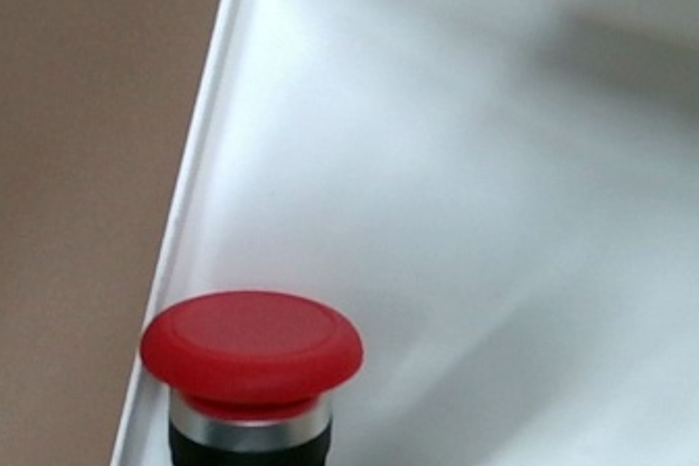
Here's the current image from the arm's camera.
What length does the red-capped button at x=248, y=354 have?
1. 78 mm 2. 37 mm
2
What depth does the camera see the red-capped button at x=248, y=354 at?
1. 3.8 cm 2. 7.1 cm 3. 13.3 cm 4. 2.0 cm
3
